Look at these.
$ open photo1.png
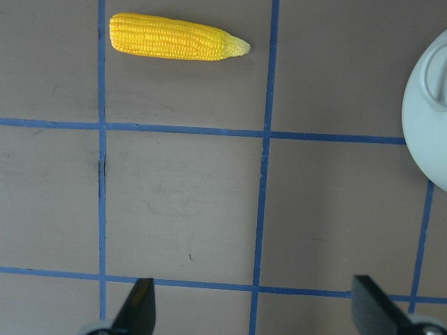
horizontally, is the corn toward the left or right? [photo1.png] Left
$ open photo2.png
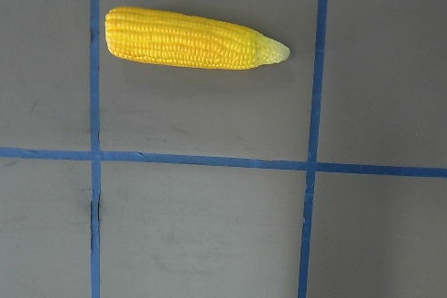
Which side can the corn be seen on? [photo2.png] Left
